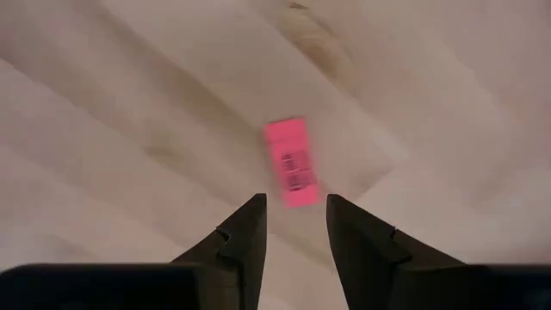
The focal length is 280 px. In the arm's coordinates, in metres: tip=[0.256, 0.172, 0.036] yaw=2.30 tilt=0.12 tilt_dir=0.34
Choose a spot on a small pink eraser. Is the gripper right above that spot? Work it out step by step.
Small pink eraser: at (286, 132)
Spot straight below the gripper: (297, 155)
Error right in the image ≈ -0.006 m
Error up in the image ≈ 0.012 m
Image right, in the arm's axes = (cos(yaw), sin(yaw)) = (cos(2.30), sin(2.30)) = (-0.666, 0.746)
Image up, in the arm's axes = (-sin(yaw), cos(yaw)) = (-0.746, -0.666)
Move = error right * image right + error up * image up = -0.006 * (-0.666, 0.746) + 0.012 * (-0.746, -0.666) = (-0.005, -0.012) m
Goal = tip + move = (0.256, 0.172) + (-0.005, -0.012) = (0.251, 0.160) m
Length of the move = sqrt((-0.005)^2 + (-0.012)^2) = 0.013 m
Lined up (within 0.02 m)? 0.013 < 0.02, so yes
